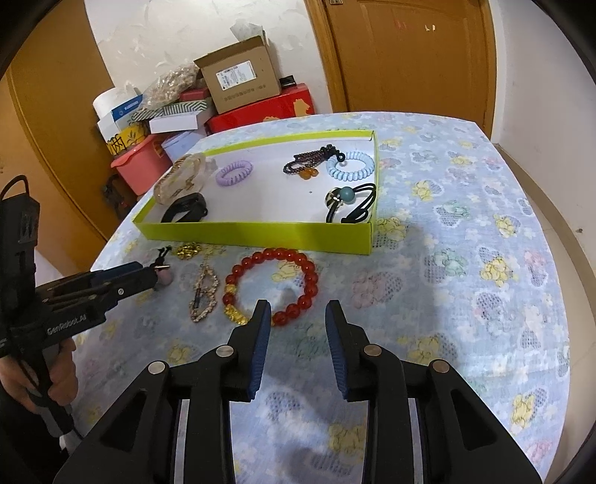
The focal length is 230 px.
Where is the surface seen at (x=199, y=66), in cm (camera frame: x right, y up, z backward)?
(-33.5, 63.3, -54.8)

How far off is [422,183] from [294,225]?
14.2 centimetres

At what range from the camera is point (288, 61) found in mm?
689

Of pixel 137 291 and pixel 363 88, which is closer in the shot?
pixel 137 291

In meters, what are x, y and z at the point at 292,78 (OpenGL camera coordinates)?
(-0.016, 0.698, -0.741)

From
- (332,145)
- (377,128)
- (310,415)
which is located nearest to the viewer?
(310,415)

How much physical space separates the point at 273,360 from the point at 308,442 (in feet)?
0.188

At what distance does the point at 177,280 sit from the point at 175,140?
0.719 metres

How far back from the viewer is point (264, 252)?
0.184 meters

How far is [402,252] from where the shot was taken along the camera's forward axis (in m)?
0.158

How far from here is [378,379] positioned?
61mm

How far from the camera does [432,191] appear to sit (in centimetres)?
18.8

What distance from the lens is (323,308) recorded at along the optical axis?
14.7 cm

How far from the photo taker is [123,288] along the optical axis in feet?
0.462

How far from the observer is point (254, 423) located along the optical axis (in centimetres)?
10.7

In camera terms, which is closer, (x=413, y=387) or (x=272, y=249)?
(x=413, y=387)

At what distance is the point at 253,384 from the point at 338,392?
0.220 feet
